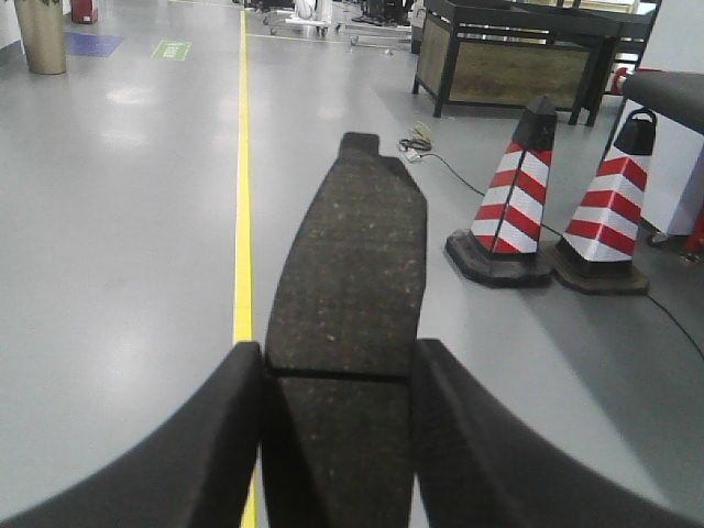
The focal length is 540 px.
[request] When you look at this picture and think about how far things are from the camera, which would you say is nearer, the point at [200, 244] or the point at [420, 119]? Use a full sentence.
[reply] Between the point at [200, 244] and the point at [420, 119], the one that comes first in depth is the point at [200, 244].
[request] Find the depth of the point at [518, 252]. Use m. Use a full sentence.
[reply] Relative to the camera, the point at [518, 252] sits at a depth of 2.08 metres.
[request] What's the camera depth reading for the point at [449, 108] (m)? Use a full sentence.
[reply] The distance from the camera to the point at [449, 108] is 4.16 metres.
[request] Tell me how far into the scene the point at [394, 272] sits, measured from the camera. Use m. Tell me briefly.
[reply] The depth of the point at [394, 272] is 0.13 metres.
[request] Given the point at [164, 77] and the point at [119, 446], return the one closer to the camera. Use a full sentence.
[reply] Looking at the point at [164, 77] and the point at [119, 446], what sits nearer the lens is the point at [119, 446].
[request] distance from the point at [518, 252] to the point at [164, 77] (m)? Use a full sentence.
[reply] The segment joining the point at [518, 252] and the point at [164, 77] has a length of 3.09 metres.
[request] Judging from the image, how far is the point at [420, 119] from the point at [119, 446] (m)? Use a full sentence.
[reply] The straight-line distance between the point at [420, 119] and the point at [119, 446] is 3.06 metres.
